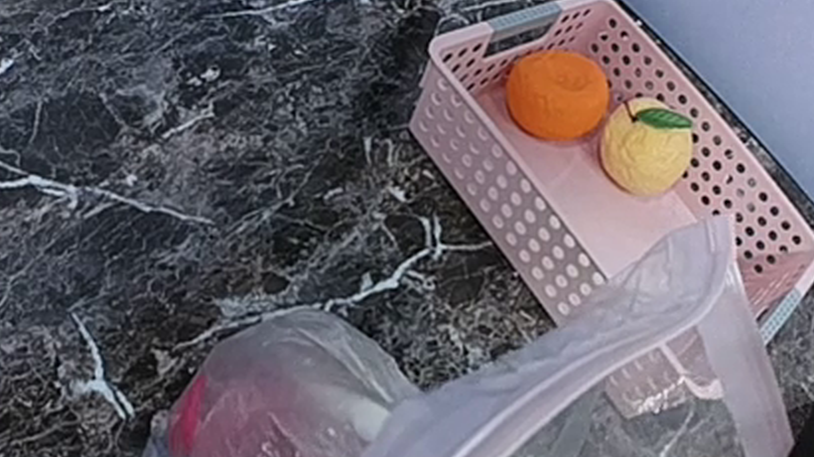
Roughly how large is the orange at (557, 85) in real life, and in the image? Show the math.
Physical size ≈ 7.2 cm
Endpoints: (557, 50), (557, 140)
Size in pixels = 140 − 50 = 90 px
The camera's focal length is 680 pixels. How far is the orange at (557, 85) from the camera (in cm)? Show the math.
Depth = focal length × physical size / size in pixels = 680 × 7.2 / 90 = 54.4 cm
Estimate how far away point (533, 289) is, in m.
0.453
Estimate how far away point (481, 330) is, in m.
0.434
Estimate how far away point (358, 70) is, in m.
0.538
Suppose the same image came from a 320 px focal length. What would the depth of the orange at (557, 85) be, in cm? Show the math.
Depth = focal length × physical size / size in pixels = 320 × 7.2 / 90 = 25.6 cm
